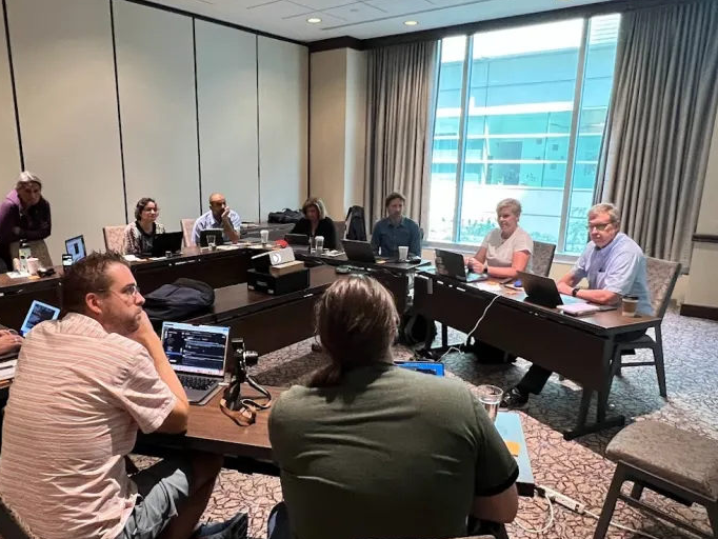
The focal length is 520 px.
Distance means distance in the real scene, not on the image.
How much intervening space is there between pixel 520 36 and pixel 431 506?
679cm

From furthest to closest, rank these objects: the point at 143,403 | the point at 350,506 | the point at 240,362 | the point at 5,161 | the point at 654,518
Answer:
the point at 5,161
the point at 654,518
the point at 240,362
the point at 143,403
the point at 350,506

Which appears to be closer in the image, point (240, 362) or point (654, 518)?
point (240, 362)

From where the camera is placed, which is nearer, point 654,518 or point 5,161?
point 654,518

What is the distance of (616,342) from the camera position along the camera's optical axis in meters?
2.99

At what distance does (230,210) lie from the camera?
647 centimetres

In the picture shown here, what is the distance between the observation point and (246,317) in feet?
9.98

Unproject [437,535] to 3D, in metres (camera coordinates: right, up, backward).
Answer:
(0.16, -0.57, -1.12)

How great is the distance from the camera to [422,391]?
3.71 ft

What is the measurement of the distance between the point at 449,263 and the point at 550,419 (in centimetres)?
130

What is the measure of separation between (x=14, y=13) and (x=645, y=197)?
644 centimetres

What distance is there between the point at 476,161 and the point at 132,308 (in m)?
6.42

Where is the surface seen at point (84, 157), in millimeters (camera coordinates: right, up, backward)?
(-2782, 1122, -5126)

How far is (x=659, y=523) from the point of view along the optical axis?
2394 millimetres

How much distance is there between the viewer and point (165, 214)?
5982mm

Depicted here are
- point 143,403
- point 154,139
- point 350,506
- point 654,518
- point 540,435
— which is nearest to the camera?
point 350,506

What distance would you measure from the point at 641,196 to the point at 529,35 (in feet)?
7.78

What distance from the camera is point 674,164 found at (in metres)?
5.81

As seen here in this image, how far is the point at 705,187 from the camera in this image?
5444 mm

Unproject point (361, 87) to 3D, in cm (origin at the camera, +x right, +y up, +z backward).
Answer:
(0, 260, -772)

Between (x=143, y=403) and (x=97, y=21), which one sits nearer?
(x=143, y=403)

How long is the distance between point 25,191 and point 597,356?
429 cm

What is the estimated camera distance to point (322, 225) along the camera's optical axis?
5405 millimetres
